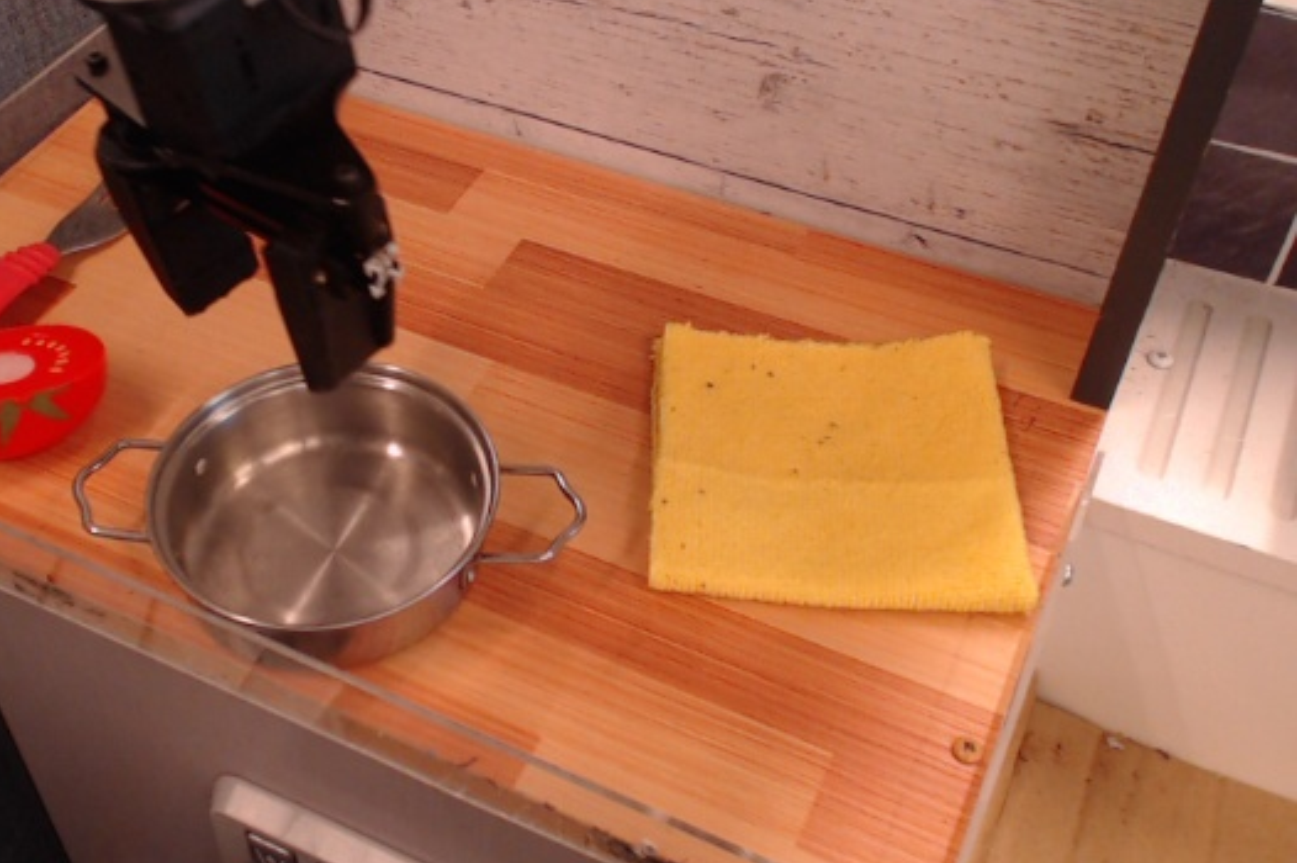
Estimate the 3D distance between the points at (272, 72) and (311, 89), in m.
0.013
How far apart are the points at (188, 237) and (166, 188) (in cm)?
1.7
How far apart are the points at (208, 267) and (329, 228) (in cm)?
7.9
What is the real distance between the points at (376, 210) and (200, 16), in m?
0.058
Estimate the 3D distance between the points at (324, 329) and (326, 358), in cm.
1.1
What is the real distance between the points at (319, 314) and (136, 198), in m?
0.067
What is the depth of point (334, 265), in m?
0.341
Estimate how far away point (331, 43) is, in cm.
35.0
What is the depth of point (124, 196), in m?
0.379
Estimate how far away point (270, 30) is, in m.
0.335
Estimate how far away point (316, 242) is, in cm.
33.4
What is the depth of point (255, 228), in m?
0.360
